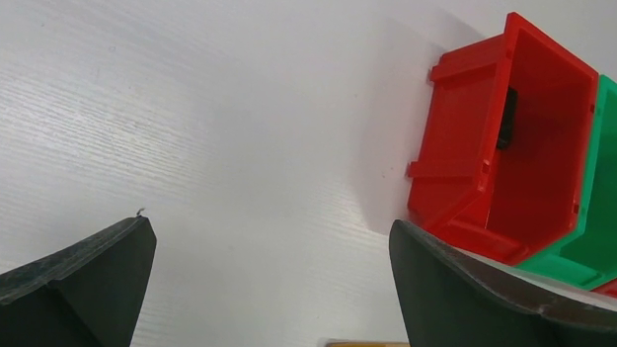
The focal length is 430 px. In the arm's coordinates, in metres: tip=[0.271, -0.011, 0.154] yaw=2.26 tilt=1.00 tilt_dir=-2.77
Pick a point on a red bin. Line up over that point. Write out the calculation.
Red bin: pixel (537, 131)
Spot straight below the gripper: (181, 211)
Offset right in the image: about 0.319 m
Offset up in the image: about 0.070 m
Image right, in the arm's axes = (cos(yaw), sin(yaw)) = (cos(2.26), sin(2.26)) = (-0.636, 0.772)
Image up, in the arm's axes = (-sin(yaw), cos(yaw)) = (-0.772, -0.636)
Move = offset right * image right + offset up * image up = 0.319 * (-0.636, 0.772) + 0.070 * (-0.772, -0.636) = (-0.257, 0.202) m
Target = tip + move = (0.271, -0.011) + (-0.257, 0.202) = (0.014, 0.191) m
Length of the move = sqrt((-0.257)^2 + 0.202^2) = 0.327 m
Already lined up (within 0.02 m)? 0.327 >= 0.02, so no
